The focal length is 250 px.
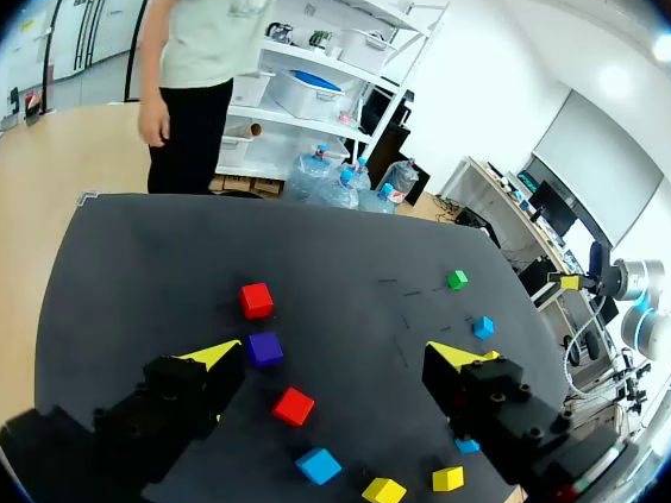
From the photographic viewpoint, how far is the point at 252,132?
1.277 m

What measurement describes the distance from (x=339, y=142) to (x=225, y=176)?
2.895 ft

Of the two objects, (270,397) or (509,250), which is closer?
(270,397)

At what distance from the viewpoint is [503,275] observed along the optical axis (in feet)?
2.251

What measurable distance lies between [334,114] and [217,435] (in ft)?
6.093

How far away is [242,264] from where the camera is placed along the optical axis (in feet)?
1.077

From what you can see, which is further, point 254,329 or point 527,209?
point 527,209

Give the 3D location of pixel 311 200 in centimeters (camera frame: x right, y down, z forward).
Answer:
(-13.5, -28.5, 137.1)

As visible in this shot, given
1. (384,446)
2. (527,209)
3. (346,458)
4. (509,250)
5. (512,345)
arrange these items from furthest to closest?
(509,250) > (527,209) > (512,345) > (384,446) > (346,458)

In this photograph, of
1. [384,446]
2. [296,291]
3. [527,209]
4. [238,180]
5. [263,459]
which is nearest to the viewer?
[263,459]

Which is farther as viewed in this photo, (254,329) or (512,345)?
(512,345)

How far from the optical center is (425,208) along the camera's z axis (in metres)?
2.514

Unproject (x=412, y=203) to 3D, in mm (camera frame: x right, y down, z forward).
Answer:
(767, -476, 2393)

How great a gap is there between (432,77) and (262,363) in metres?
2.532

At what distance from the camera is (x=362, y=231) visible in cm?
49.7

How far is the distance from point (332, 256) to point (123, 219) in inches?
13.74

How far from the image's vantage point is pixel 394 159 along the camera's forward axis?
2035mm

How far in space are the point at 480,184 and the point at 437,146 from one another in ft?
3.372

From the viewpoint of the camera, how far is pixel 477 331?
16.65 inches

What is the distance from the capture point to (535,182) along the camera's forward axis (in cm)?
241.9

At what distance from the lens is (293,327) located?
0.298m

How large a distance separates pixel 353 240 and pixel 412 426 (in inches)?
13.01

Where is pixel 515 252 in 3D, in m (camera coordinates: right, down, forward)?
(2.316, 0.010, 2.615)
